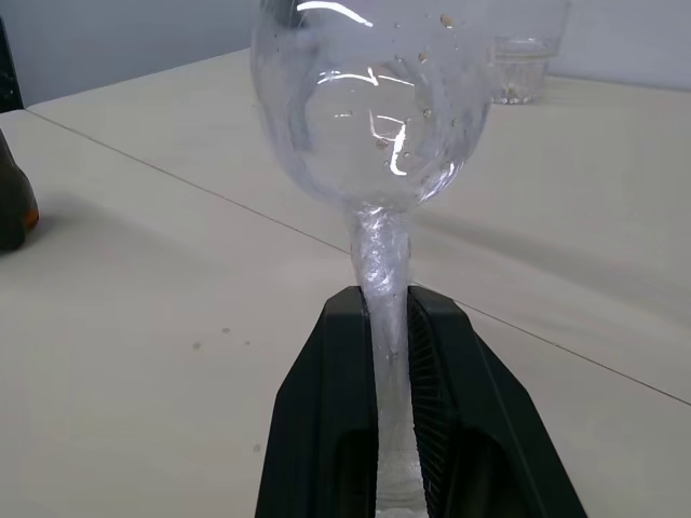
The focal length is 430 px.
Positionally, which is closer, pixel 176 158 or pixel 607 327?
pixel 607 327

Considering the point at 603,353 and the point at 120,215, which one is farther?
the point at 120,215

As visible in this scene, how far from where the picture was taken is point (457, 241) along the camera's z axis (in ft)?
0.839

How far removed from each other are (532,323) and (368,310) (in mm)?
144

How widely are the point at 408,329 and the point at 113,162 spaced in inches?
14.85

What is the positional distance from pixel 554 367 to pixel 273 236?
0.170 metres

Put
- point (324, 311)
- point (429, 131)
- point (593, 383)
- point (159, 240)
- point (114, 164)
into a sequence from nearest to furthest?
point (324, 311) < point (429, 131) < point (593, 383) < point (159, 240) < point (114, 164)

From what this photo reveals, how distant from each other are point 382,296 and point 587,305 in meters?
0.165

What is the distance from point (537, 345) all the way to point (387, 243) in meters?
0.127

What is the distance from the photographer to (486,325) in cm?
20.1

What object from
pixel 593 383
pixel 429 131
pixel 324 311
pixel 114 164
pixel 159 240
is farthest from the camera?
pixel 114 164

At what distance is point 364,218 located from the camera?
106 millimetres

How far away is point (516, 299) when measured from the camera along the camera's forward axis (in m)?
0.214

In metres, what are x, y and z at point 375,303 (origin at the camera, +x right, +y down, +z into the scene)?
(0.009, 0.009, 0.088)

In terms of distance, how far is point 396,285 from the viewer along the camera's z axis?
9.2 centimetres

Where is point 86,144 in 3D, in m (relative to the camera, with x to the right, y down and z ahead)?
(-0.240, -0.117, 0.423)

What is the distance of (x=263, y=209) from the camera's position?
299mm

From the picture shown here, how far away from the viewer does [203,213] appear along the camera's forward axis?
30.1cm

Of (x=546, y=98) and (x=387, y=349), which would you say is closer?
(x=387, y=349)

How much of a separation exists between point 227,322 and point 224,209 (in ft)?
0.377

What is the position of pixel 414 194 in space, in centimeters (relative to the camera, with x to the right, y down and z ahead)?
(2.2, -1.8, 11.3)

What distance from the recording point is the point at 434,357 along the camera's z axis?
0.227 ft

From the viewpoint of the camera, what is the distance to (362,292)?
3.47 inches
